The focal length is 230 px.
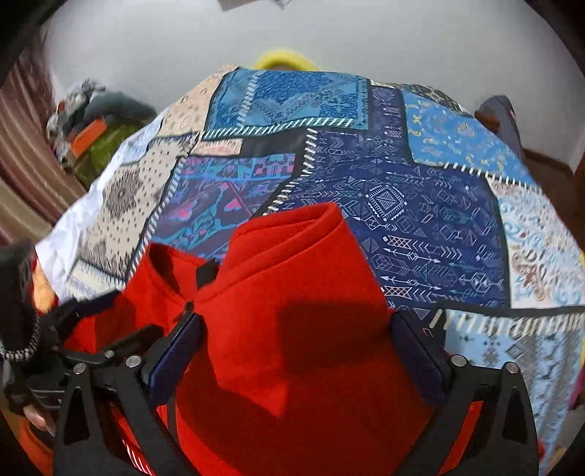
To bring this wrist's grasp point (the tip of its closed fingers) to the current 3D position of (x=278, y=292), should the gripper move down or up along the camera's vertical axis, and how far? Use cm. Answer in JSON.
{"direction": "up", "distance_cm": 1.9}

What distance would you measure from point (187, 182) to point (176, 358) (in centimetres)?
28.0

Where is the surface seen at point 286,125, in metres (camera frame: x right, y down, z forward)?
(-0.012, -0.169, 0.279)

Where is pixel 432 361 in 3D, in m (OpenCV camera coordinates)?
(0.049, 0.041, 0.062)

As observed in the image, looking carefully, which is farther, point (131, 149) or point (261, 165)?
point (131, 149)

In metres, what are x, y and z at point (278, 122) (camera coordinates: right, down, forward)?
(-0.024, -0.179, 0.286)

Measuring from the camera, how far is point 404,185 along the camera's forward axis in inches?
6.85

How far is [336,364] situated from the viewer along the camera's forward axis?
8.8 centimetres

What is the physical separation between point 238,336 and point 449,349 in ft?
0.394

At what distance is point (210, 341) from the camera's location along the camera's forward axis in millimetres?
95

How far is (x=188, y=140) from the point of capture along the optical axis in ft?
1.032

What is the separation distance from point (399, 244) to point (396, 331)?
72 millimetres

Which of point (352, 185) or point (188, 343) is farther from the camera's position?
point (352, 185)

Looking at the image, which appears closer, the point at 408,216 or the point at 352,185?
the point at 408,216

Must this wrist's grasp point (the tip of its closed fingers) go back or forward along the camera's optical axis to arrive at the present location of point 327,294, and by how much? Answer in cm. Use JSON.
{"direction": "back", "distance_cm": 4.2}

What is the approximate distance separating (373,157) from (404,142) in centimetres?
5.7

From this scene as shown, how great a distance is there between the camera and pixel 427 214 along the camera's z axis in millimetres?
155

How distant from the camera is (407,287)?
128 mm

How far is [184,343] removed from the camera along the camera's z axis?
0.081m

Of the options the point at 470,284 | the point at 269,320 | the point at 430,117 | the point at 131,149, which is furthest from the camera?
the point at 131,149

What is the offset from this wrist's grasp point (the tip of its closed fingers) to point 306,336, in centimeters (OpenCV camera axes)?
(0.4, -0.1, -4.4)

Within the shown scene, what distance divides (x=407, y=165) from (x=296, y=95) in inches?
8.20

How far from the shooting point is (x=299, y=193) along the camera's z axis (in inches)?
7.78

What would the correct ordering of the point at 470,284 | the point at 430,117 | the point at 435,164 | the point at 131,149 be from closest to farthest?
1. the point at 470,284
2. the point at 435,164
3. the point at 430,117
4. the point at 131,149

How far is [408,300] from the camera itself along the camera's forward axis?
123mm

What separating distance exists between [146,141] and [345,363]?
49.4cm

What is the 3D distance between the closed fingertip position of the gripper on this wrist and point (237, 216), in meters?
0.158
